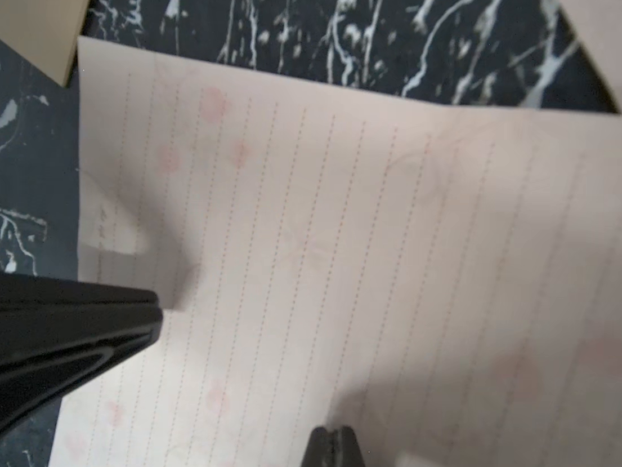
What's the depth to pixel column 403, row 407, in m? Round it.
around 0.09 m
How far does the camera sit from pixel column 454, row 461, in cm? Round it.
around 9 cm
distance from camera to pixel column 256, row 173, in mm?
around 105 mm
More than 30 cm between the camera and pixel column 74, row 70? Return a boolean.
false
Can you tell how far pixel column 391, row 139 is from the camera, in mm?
around 89 mm
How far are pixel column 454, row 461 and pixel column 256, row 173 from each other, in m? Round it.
around 0.08 m
